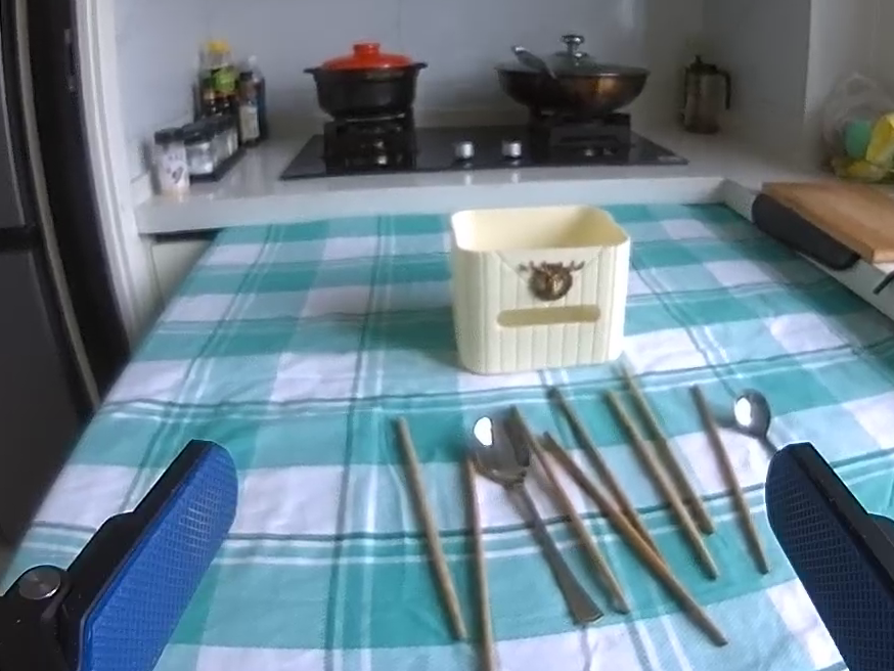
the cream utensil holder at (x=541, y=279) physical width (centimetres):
16.0
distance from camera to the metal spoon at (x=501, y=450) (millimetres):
469
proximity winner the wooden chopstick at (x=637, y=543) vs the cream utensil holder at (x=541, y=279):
wooden chopstick
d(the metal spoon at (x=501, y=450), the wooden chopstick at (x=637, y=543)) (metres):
0.131
